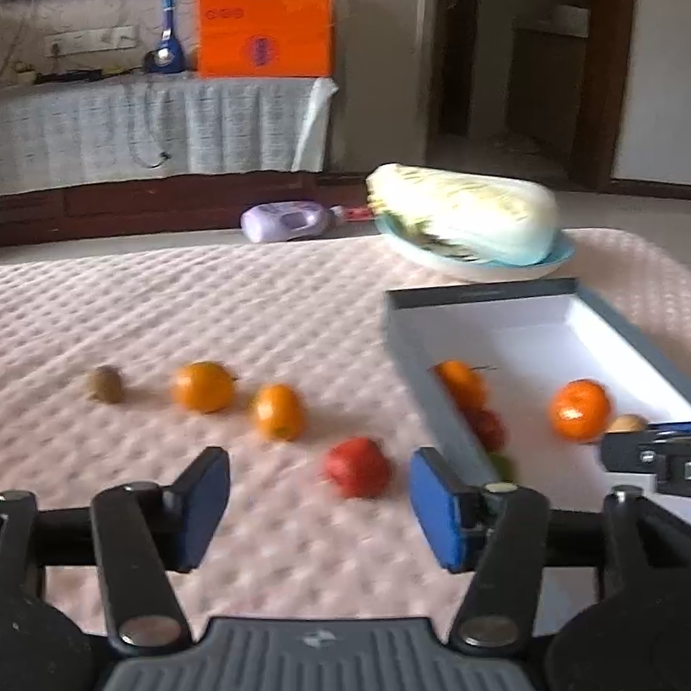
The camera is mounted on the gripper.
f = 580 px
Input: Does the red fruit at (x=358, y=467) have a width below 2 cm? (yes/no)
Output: No
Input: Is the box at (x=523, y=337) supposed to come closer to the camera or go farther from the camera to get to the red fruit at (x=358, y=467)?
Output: Closer
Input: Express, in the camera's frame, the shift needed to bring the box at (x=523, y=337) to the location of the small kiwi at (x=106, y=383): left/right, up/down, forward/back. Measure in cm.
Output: 30.1 cm to the left, 2.9 cm down, 8.4 cm back
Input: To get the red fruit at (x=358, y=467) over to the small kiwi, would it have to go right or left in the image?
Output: Left
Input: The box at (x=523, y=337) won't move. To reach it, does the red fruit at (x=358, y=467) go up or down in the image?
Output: Up
